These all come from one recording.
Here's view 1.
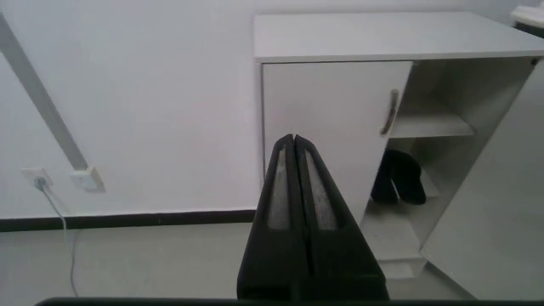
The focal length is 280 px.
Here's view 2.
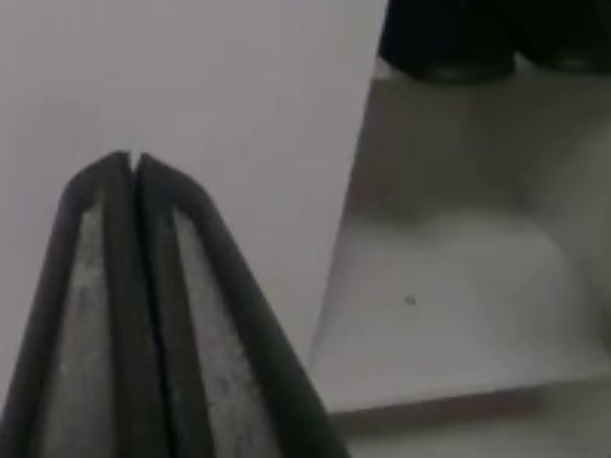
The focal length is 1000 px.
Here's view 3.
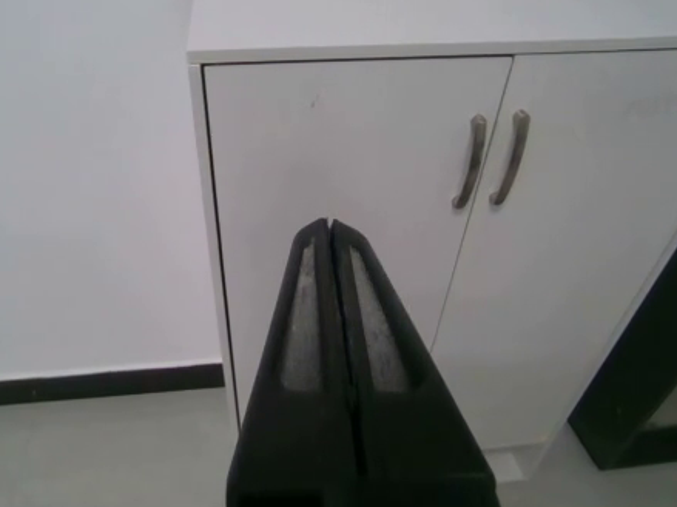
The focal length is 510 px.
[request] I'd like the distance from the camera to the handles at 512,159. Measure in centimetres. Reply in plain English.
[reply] Seen from the camera, the handles at 512,159 lies at a depth of 43.2cm.
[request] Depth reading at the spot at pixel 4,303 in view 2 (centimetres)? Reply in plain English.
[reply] The range from the camera to the spot at pixel 4,303 in view 2 is 46.4cm.
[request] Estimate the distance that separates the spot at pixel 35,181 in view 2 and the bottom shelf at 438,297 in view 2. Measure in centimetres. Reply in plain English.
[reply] The bottom shelf at 438,297 in view 2 lies at a distance from the spot at pixel 35,181 in view 2 of about 34.7cm.
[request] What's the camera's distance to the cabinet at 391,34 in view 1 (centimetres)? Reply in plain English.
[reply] Measured from the camera, the cabinet at 391,34 in view 1 is 45.7cm away.
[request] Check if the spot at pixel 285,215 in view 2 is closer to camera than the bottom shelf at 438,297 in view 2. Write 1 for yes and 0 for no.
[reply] 1
